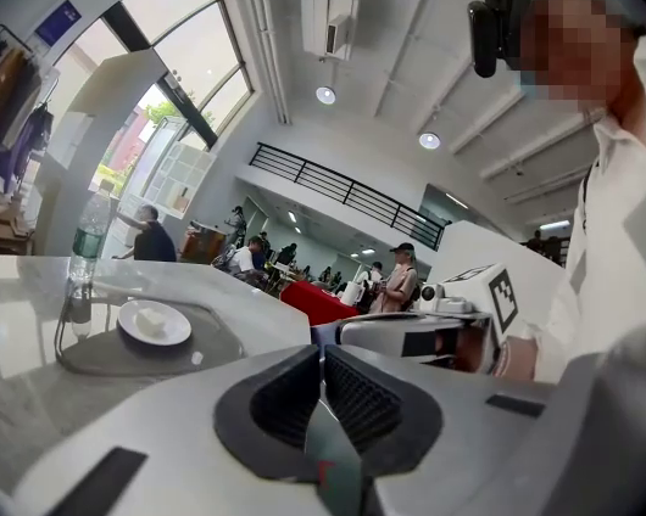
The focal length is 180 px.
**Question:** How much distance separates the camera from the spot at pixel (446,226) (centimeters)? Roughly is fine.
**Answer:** 472 centimeters

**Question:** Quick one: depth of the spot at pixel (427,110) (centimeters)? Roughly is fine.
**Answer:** 370 centimeters

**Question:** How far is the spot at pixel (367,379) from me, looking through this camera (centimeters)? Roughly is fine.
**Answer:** 7 centimeters

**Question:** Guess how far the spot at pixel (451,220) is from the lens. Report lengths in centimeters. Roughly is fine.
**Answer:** 522 centimeters

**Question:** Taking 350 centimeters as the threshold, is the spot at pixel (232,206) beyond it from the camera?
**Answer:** yes

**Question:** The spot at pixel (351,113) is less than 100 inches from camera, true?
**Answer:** no

